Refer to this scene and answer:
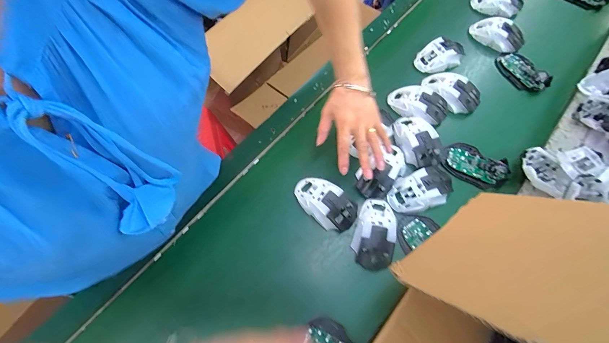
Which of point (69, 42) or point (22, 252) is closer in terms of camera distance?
point (69, 42)

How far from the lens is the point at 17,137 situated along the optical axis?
16.4cm

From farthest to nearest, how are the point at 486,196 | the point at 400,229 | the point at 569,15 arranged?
1. the point at 569,15
2. the point at 400,229
3. the point at 486,196

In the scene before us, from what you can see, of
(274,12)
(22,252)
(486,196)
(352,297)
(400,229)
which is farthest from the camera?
(274,12)

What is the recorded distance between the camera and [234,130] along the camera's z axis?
134.2 cm

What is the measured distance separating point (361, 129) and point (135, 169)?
0.318 meters

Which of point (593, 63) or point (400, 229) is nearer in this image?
point (400, 229)

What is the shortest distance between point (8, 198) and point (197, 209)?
1.137 ft

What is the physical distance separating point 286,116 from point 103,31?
42.0cm

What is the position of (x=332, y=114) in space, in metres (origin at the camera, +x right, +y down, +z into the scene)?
(0.045, -0.094, 0.463)

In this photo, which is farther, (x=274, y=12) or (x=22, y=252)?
(x=274, y=12)

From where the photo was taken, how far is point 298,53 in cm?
144.0

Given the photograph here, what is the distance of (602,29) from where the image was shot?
63.8cm

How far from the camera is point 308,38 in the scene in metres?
1.407

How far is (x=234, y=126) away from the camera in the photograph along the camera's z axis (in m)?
1.345

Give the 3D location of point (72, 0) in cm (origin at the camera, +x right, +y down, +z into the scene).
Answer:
(-12.9, -9.6, 15.7)

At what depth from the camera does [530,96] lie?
0.583 meters

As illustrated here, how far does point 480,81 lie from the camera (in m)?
0.638

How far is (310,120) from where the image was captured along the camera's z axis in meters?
0.597

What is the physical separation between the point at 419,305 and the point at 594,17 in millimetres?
812

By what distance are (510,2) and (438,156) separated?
45.8 cm

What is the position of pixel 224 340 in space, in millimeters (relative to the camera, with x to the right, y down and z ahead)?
(-67, 141, 236)

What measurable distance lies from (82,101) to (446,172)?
52.6cm
